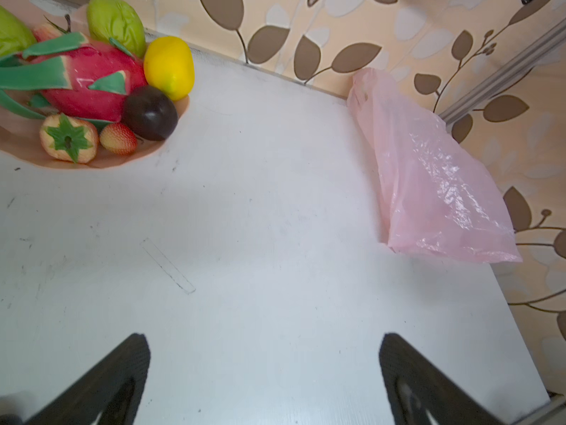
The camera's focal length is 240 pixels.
Input: Cutting the print down the middle and keeping only the left piece, would you still have most of the lemon?
A: no
B: yes
Output: B
Input: If y counts upward from the bottom of the image, does max(y of the lemon, y of the strawberry at x=116, y=137) equal the y of the lemon?
A: yes
B: no
Output: A
